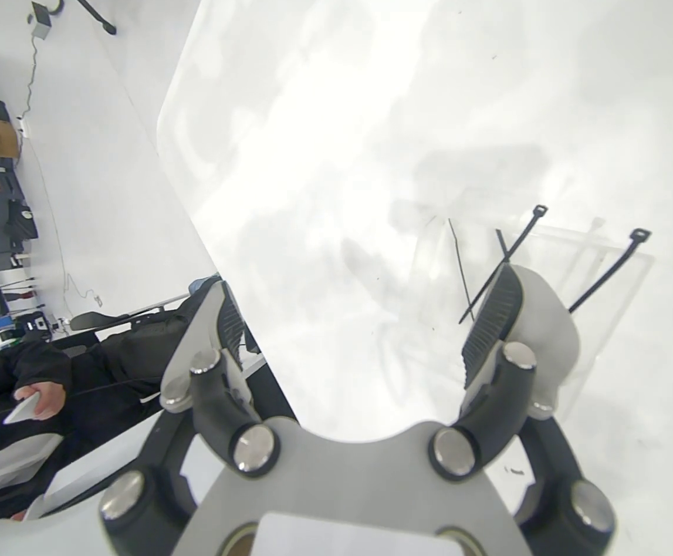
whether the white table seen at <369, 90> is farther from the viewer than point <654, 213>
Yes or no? yes
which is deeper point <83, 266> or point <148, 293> point <83, 266>
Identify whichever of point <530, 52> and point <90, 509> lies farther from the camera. point <90, 509>
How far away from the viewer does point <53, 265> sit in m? about 3.477 m
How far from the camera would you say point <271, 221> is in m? about 0.256 m
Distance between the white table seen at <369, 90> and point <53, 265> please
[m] about 4.781 m
